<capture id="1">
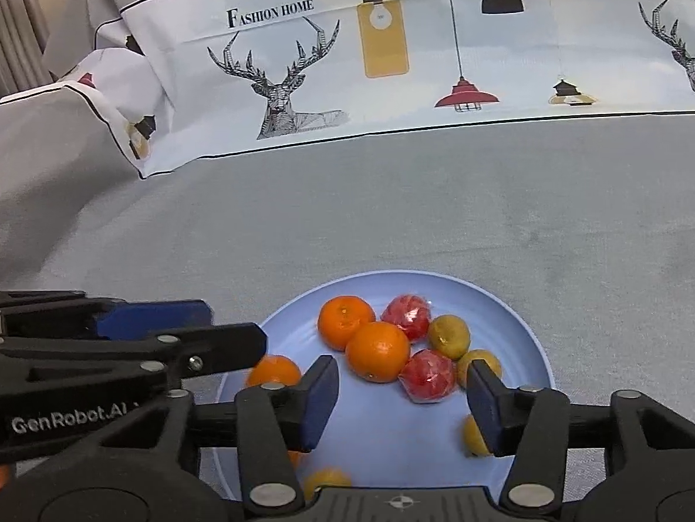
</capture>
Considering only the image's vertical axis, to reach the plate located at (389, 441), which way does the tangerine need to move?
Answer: down
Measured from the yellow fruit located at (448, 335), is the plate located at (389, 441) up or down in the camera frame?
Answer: down
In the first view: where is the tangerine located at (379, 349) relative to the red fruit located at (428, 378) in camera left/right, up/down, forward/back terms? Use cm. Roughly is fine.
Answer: left: 3 / up: 1 / forward: 1
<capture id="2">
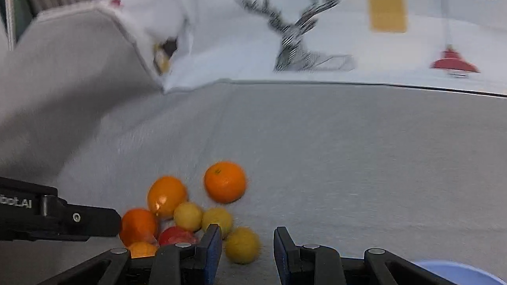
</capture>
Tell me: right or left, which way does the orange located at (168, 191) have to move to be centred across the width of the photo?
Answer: right
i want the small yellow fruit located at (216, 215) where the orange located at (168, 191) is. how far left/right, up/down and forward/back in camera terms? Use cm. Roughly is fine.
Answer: left: 5 / up: 2 / forward: 2
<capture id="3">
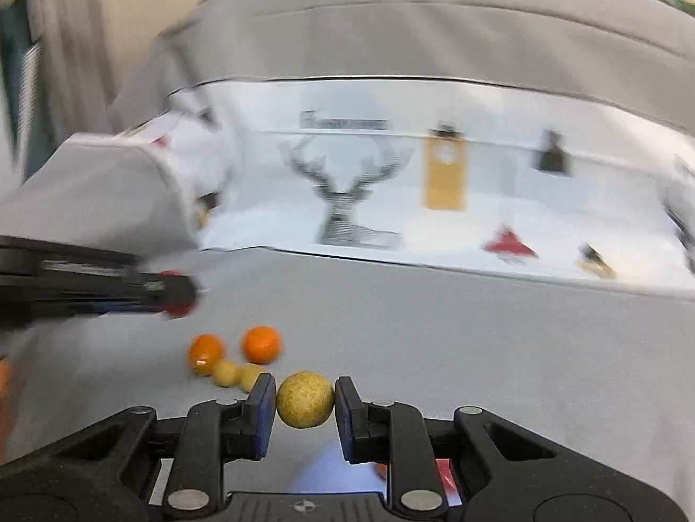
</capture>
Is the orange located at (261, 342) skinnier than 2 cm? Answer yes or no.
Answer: no
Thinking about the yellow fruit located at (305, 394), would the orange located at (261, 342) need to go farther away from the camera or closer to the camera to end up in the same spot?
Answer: closer
